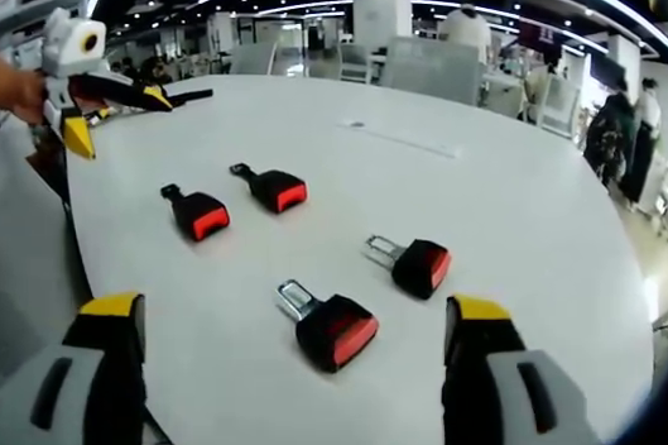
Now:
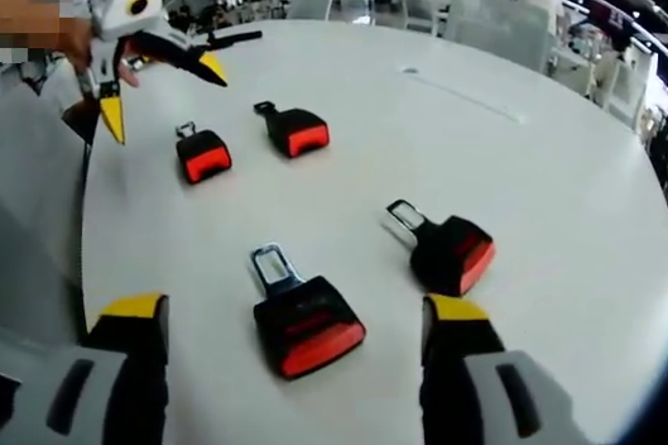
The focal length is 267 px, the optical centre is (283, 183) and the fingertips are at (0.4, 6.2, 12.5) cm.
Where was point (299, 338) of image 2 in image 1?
[337, 336]
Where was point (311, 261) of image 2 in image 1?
[320, 287]
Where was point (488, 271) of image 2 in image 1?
[448, 272]
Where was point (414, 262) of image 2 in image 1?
[395, 276]
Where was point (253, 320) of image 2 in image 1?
[293, 335]
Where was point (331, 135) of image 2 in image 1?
[308, 192]
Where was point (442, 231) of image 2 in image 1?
[410, 251]
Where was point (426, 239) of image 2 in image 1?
[399, 259]
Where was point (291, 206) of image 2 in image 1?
[290, 251]
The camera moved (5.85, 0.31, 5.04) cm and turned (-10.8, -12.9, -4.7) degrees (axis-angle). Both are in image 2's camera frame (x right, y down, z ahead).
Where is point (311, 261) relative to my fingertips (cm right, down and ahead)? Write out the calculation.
In image 1: (320, 287)
Lens distortion: small
Without the rotation = (320, 287) rotated by (10.8, 12.9, 4.7) degrees = (374, 241)
Parallax in x = 374 - 311 = 63 px
Pixels from centre = 374 - 283 = 91 px
Depth = (focal length * move right - pixels from centre * move ahead) / parallax = (267 * 5.85 - 91 * 5.04) / 63 = (1561.95 - 458.64) / 63 = 1103.31 / 63 = 17.5 cm
Right of the camera: about 1.9 cm
Down from the camera: about 5.3 cm
Offset = (right, down, depth) - fingertips = (1.9, 5.3, 17.5) - (0.4, 6.2, 12.5) = (1.5, -0.9, 5.0) cm
Between the fingers? no
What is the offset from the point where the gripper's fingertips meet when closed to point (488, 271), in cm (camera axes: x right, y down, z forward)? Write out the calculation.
In image 1: (448, 272)
Lens distortion: too large to triangulate
Depth by eye: about 14.4 cm
Right of the camera: about 14.8 cm
Down from the camera: about 6.4 cm
Offset = (right, down, depth) - fingertips = (14.8, 6.4, 14.4) - (0.4, 6.2, 12.5) = (14.4, 0.2, 1.9) cm
Between the fingers? no
